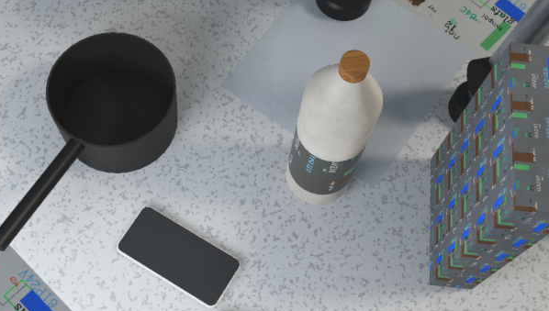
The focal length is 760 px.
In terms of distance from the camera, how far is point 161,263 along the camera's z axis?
988mm

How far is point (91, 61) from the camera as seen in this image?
1059mm

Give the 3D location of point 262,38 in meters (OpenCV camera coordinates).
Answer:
(-0.019, -0.174, 1.140)

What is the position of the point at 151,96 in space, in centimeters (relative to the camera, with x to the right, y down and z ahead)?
(-17.6, -8.4, 108.6)

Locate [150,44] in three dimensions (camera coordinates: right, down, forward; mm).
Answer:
(-167, -149, 1015)

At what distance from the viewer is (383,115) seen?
3.622ft

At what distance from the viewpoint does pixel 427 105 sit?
3.657 ft

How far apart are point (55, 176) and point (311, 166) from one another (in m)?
0.316

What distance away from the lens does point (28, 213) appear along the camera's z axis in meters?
0.895

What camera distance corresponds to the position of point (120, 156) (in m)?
0.985

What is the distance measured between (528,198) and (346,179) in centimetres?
29.3

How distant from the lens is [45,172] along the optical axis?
92.5 cm

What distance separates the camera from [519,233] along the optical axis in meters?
0.788

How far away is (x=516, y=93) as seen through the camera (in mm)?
771

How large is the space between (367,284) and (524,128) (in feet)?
1.115

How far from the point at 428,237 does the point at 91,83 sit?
20.49 inches
